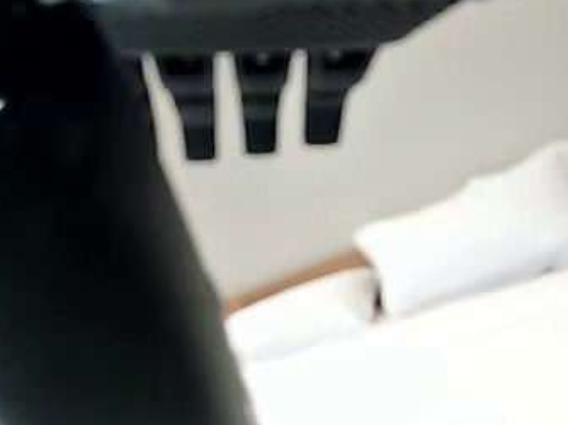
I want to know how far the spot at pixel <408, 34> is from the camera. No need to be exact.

About 9 cm.

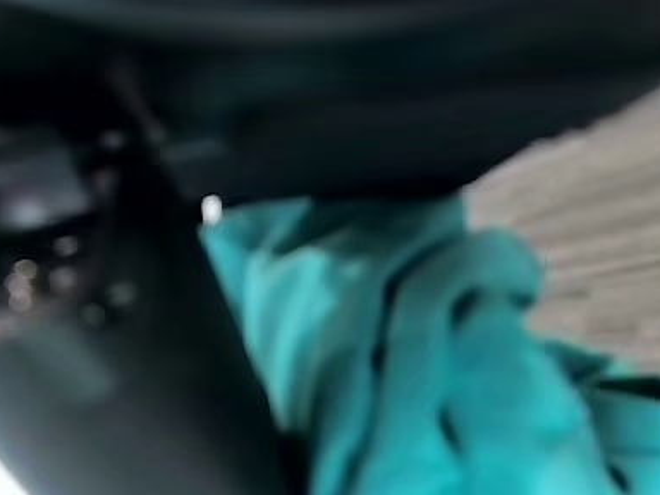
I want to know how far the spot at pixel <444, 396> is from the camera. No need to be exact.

About 9 cm.

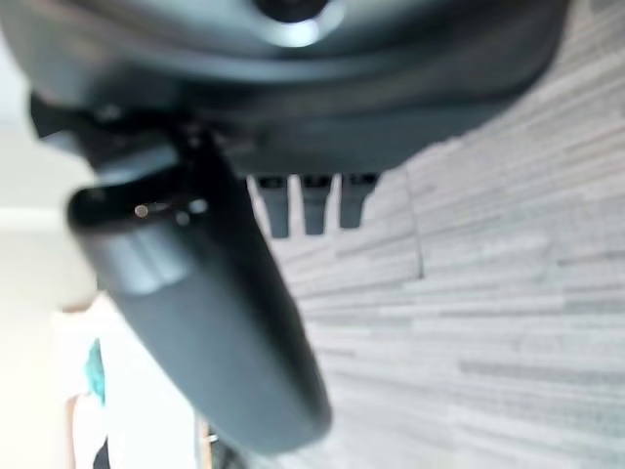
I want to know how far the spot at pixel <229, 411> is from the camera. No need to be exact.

About 8 cm.

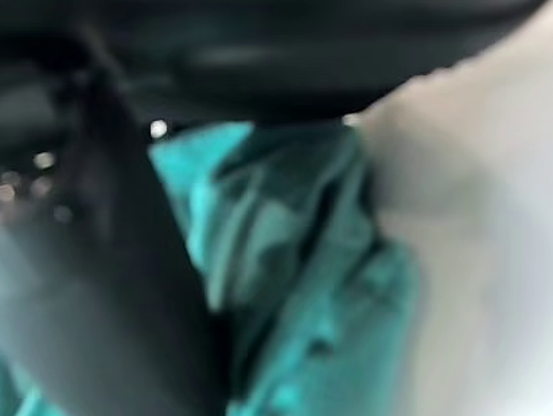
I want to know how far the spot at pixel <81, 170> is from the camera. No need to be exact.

About 6 cm.

